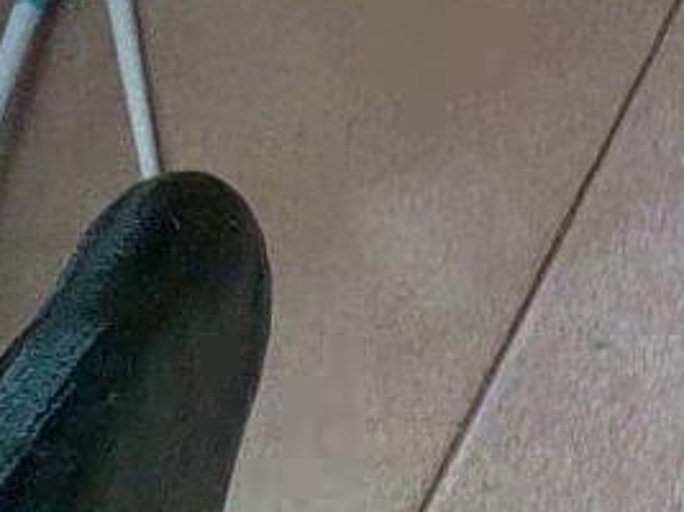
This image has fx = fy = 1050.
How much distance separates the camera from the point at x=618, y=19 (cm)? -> 21.3 cm
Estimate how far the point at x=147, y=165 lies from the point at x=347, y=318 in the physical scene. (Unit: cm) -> 7.6 cm
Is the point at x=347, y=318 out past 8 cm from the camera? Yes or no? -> yes
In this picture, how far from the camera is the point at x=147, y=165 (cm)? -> 25.4 cm
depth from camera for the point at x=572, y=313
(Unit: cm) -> 18.1 cm
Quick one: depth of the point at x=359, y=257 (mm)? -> 212 mm
